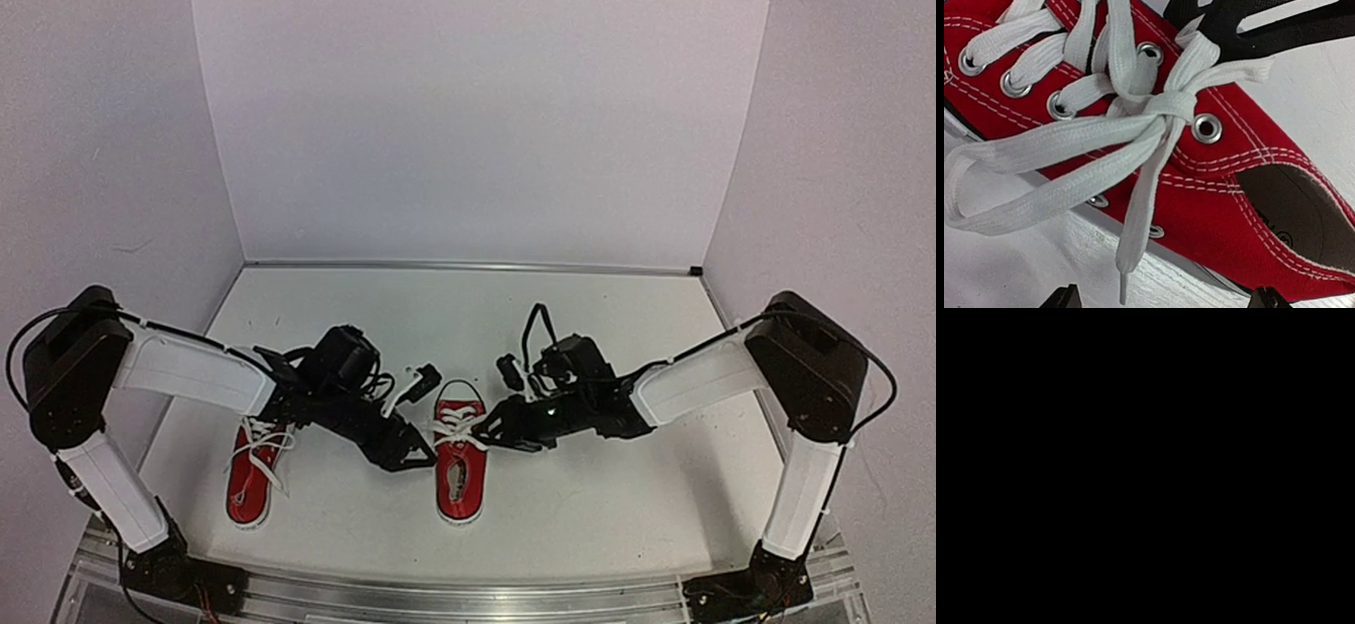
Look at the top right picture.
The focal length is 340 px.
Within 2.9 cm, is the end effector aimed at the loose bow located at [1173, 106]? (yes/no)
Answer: No.
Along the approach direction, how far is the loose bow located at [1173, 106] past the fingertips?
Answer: 2.6 cm.
